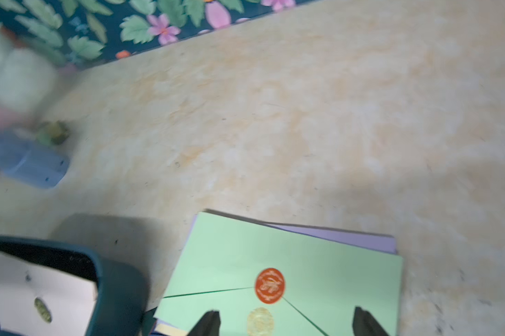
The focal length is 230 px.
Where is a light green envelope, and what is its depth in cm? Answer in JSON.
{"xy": [295, 251], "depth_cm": 23.1}
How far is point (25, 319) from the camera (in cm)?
25.3
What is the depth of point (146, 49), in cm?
52.0
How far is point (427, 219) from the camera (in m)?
0.211
